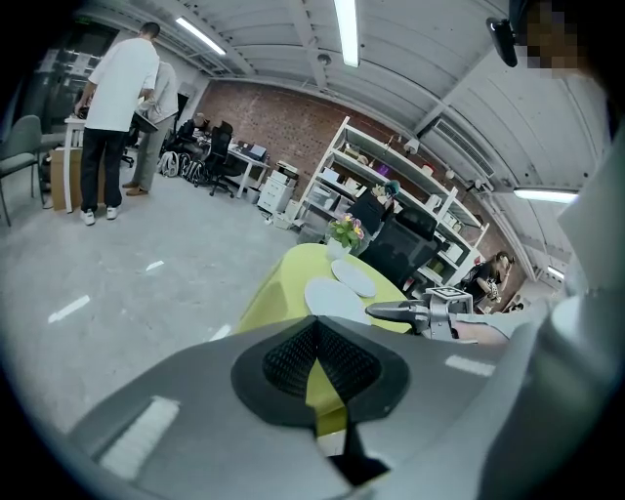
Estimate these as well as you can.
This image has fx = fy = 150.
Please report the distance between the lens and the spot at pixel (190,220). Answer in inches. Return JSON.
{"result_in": 48.7}

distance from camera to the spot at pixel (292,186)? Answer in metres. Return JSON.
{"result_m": 2.492}

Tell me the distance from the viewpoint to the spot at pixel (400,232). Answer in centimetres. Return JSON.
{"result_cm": 108.5}

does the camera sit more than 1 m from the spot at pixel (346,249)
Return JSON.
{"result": false}

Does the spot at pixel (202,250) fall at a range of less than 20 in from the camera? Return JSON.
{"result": false}

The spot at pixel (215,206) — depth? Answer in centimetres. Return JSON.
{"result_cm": 174.5}

